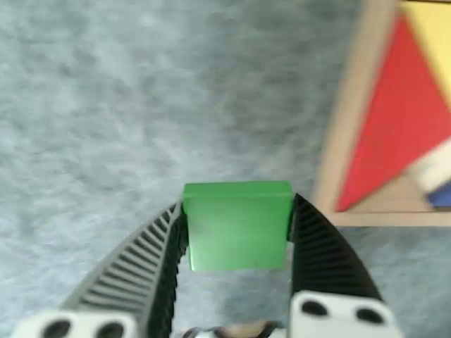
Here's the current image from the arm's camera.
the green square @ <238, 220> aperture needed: 3.6 centimetres.
